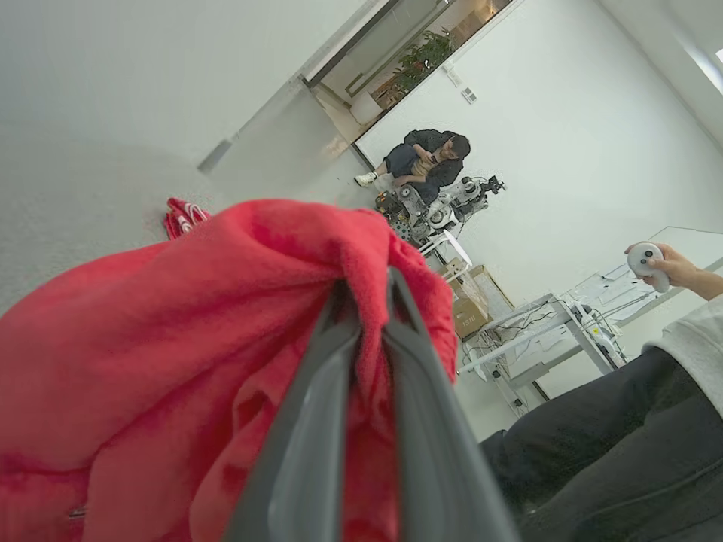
far object the point at x=50, y=268 vs the point at x=553, y=123: the point at x=553, y=123
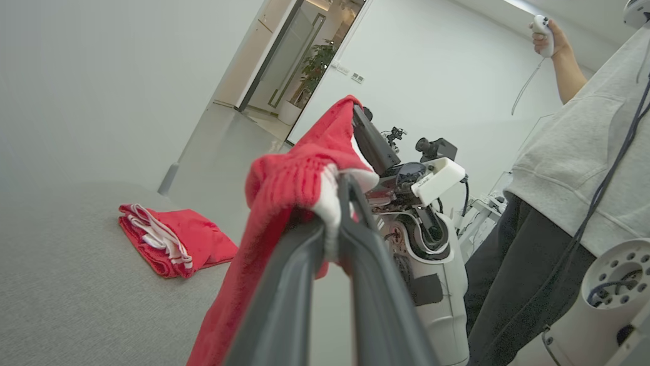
far object the point at x=434, y=40 vs the person located at x=622, y=138: the point at x=434, y=40
